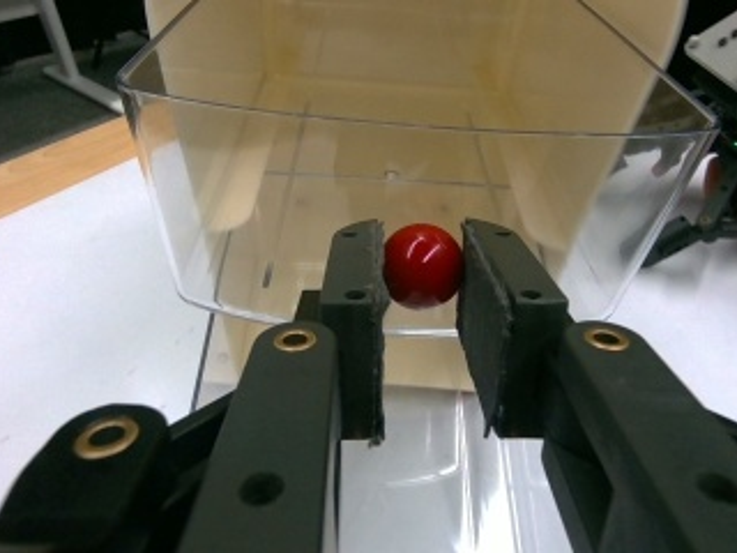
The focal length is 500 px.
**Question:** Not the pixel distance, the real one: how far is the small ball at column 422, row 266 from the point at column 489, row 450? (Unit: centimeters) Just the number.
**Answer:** 15.4

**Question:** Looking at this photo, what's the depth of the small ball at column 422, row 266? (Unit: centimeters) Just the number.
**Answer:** 10.1

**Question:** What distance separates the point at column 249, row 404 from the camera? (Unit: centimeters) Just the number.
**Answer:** 6.1

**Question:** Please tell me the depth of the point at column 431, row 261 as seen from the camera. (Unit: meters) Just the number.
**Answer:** 0.101

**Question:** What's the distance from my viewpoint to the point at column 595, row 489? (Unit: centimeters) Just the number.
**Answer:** 6.9

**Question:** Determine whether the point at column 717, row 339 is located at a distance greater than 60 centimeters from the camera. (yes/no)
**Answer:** no

